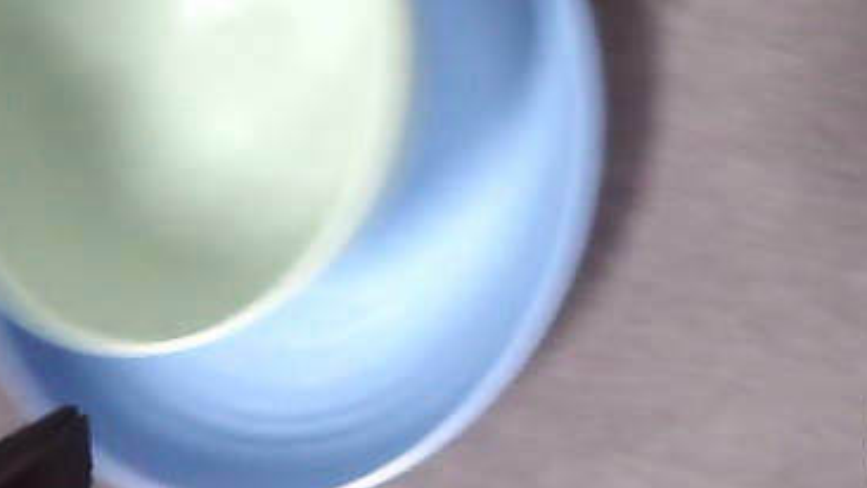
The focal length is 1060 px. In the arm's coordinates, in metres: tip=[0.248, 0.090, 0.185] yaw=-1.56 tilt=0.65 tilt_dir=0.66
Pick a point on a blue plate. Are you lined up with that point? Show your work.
Blue plate: pixel (302, 411)
Where the gripper would land if it went straight down: (744, 382)
Gap right in the image ≈ -0.120 m
Gap up in the image ≈ -0.012 m
Image right, in the arm's axes = (cos(yaw), sin(yaw)) = (cos(-1.56), sin(-1.56)) = (0.011, -1.000)
Image up, in the arm's axes = (-sin(yaw), cos(yaw)) = (1.000, 0.011)
Move = gap right × image right + gap up × image up = -0.120 × (0.011, -1.000) + (-0.012) × (1.000, 0.011) = (-0.013, 0.120) m
New position = tip + move = (0.248, 0.090) + (-0.013, 0.120) = (0.235, 0.210) m
Length of the move = √((-0.013)² + 0.120²) = 0.121 m
Lined up (within 0.02 m)? 0.121 ≥ 0.02, so no
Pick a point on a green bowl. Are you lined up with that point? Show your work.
Green bowl: pixel (169, 67)
Where the gripper would land if it went straight down: (744, 382)
Gap right in the image ≈ -0.168 m
Gap up in the image ≈ 0.090 m
Image right, in the arm's axes = (cos(yaw), sin(yaw)) = (cos(-1.56), sin(-1.56)) = (0.011, -1.000)
Image up, in the arm's axes = (-sin(yaw), cos(yaw)) = (1.000, 0.011)
Move = gap right × image right + gap up × image up = -0.168 × (0.011, -1.000) + 0.090 × (1.000, 0.011) = (0.088, 0.169) m
New position = tip + move = (0.248, 0.090) + (0.088, 0.169) = (0.336, 0.259) m
Length of the move = √(0.088² + 0.169²) = 0.191 m
Lined up (within 0.02 m)? 0.191 ≥ 0.02, so no
